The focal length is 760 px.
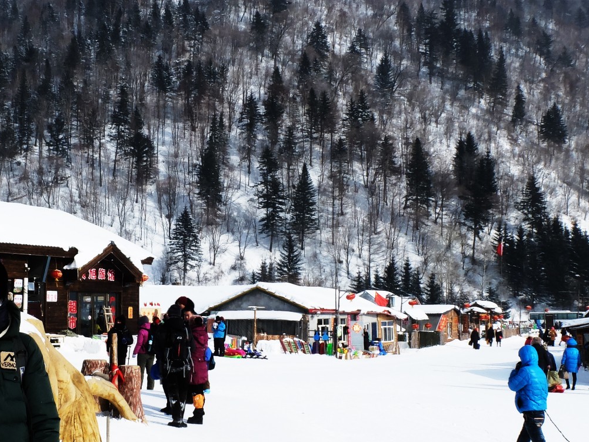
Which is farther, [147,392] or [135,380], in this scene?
[147,392]

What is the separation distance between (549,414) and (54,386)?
12009 millimetres

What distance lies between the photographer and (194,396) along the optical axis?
10478mm

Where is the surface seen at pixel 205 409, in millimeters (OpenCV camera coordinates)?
(-1503, 3196, 12710)

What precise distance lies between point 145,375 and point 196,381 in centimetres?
582

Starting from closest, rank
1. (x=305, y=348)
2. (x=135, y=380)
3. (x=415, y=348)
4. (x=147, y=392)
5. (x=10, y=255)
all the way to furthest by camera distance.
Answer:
1. (x=135, y=380)
2. (x=147, y=392)
3. (x=10, y=255)
4. (x=305, y=348)
5. (x=415, y=348)

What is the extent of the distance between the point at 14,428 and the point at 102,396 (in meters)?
7.01

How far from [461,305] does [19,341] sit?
3090 inches

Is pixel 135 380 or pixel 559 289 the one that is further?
pixel 559 289

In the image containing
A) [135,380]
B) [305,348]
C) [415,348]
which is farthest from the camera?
[415,348]

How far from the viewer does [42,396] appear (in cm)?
266

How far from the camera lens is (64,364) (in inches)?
296

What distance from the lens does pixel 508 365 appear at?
104ft

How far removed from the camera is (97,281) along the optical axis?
32.5m

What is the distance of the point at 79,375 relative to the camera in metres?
7.81

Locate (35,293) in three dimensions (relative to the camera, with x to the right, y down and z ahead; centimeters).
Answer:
(-1045, 293, 2946)

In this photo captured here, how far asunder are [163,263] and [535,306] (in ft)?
125

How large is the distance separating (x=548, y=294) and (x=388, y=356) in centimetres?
4354

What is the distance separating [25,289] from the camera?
2357 cm

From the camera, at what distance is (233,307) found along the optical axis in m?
47.7

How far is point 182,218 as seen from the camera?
3087 inches

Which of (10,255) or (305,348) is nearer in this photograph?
(10,255)

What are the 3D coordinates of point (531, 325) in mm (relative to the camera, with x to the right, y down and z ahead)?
(21258, 9558, 73468)
